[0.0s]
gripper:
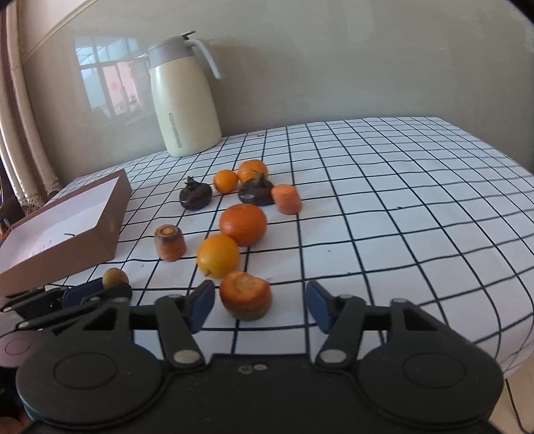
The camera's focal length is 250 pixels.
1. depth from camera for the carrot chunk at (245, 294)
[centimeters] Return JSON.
{"result_cm": 15.6}
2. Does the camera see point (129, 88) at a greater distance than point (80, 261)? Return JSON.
{"result": true}
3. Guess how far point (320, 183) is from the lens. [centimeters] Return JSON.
{"result_cm": 30.4}
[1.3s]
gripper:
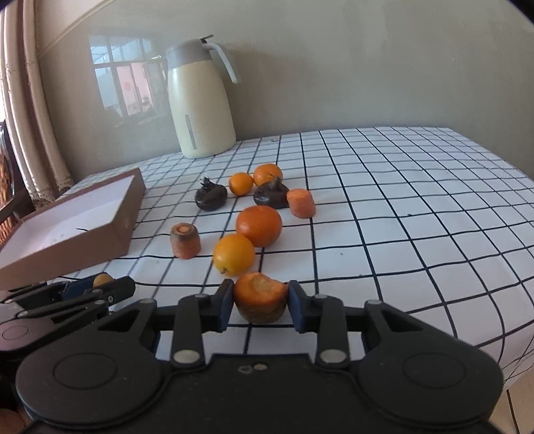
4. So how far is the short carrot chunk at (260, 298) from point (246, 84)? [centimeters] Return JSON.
{"result_cm": 56.6}
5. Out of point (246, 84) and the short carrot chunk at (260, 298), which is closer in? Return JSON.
{"result": "short carrot chunk at (260, 298)"}
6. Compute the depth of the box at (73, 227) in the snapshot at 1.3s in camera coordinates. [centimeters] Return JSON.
{"result_cm": 35.9}
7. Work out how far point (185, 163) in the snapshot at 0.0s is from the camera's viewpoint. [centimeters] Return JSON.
{"result_cm": 47.4}
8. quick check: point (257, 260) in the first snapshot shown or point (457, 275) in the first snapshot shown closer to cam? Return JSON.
{"result": "point (457, 275) in the first snapshot shown"}
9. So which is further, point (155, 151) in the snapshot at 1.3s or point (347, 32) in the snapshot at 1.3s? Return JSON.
{"result": "point (155, 151) in the snapshot at 1.3s"}
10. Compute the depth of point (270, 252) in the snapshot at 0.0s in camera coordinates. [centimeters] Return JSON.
{"result_cm": 21.8}
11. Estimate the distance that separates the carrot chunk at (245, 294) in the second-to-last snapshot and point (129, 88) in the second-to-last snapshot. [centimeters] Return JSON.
{"result_cm": 65.8}
